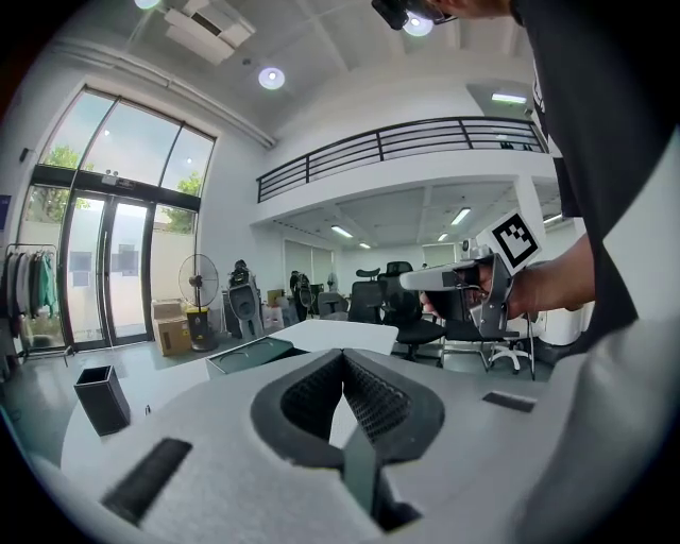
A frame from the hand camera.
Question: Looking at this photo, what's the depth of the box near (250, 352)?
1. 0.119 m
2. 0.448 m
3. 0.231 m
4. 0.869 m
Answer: 2

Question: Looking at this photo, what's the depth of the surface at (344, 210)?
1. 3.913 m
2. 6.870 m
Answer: 1

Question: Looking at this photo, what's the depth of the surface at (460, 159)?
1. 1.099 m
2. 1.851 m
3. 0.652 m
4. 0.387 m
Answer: 2

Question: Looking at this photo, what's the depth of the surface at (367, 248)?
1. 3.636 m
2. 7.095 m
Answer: 2

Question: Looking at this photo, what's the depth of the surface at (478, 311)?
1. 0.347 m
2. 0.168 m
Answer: 2

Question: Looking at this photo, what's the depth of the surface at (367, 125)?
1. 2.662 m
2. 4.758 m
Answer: 1

